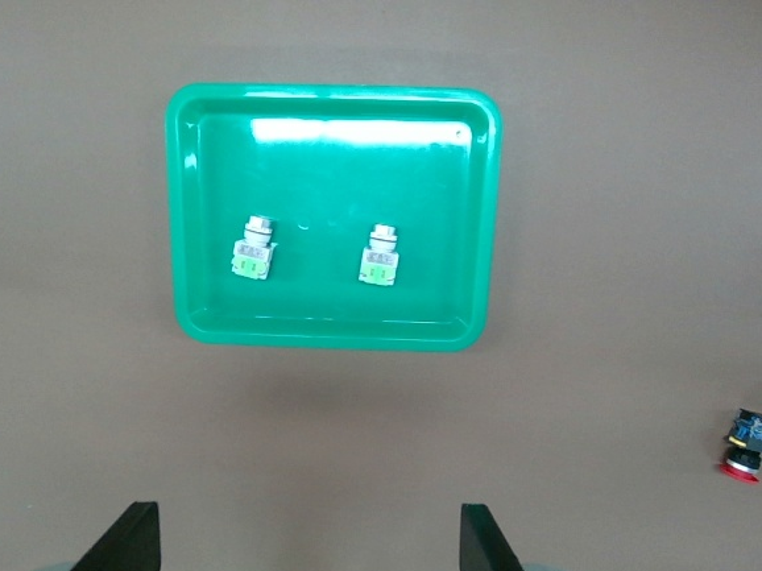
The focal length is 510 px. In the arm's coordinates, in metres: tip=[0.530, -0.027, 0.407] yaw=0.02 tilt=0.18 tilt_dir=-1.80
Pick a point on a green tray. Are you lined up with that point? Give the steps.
Green tray: at (332, 161)
Where the gripper would land: (351, 280)
Error right in the image: about -0.018 m
Error up in the image: about 0.126 m
Image right, in the arm's axes = (cos(yaw), sin(yaw)) = (cos(0.02), sin(0.02)) = (1.000, 0.020)
Image up, in the arm's axes = (-sin(yaw), cos(yaw)) = (-0.020, 1.000)
Move = error right * image right + error up * image up = -0.018 * (1.000, 0.020) + 0.126 * (-0.020, 1.000) = (-0.021, 0.126) m
Target = tip + move = (0.530, -0.027) + (-0.021, 0.126) = (0.509, 0.099) m
Distance to move = sqrt((-0.021)^2 + 0.126^2) = 0.128 m
Lined up (within 0.02 m)? 0.128 >= 0.02, so no
